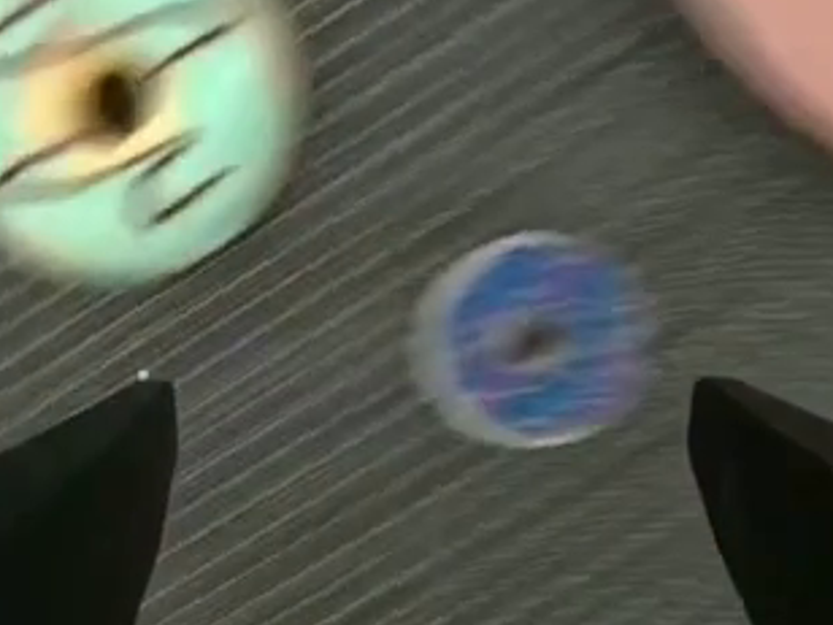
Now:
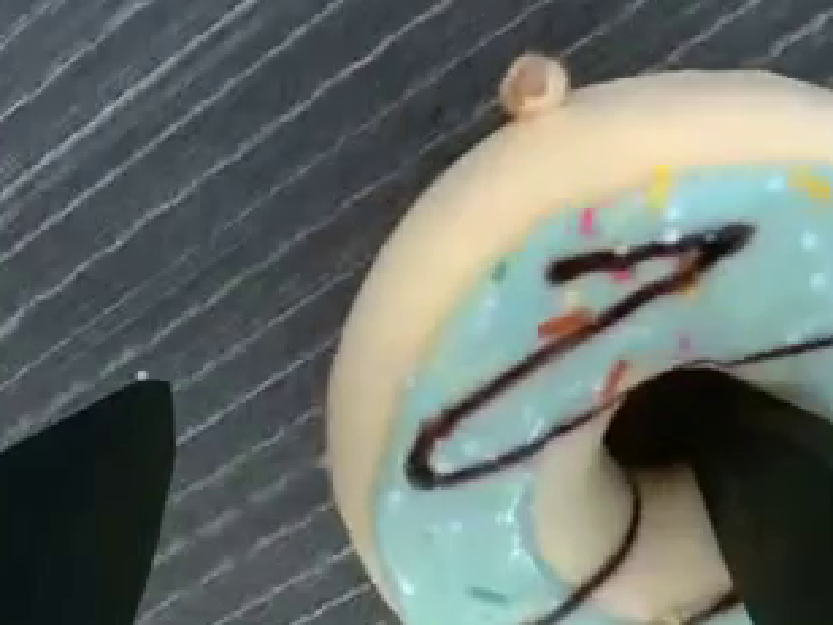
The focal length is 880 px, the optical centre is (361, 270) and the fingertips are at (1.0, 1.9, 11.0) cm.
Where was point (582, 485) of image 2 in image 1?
[54, 104]
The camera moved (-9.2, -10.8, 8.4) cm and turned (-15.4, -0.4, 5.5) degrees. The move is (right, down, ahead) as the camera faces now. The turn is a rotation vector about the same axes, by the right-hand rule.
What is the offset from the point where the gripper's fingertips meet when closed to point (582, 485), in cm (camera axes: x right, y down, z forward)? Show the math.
Same point in image 1: (54, 104)
Lens distortion: small
With the camera's turn undone = (54, 104) rotated by (15.4, 0.4, -5.5) degrees = (6, -125)
Disparity in y = -125 - 485 = -610 px
Pixels from centre = -125 - 270 = -395 px
Depth = (focal length · move down - pixels from centre · move ahead) / disparity = (880 · (-10.8) - (-395) · 8.4) / (-610) = (-9504 - (-3318)) / (-610) = -6186 / (-610) = 10.1 cm
Right of the camera = (x - centre x) · depth / focal length = (582 - 361) · 10.1 / 880 = 2.5 cm
Down from the camera = (y - centre y) · depth / focal length = (485 - 270) · 10.1 / 880 = 2.5 cm
From the fingertips = (right, down, depth) - fingertips = (2.5, 2.5, 10.1) - (1.0, 1.9, 11.0) = (1.5, 0.6, -0.9) cm
Between the fingers? yes
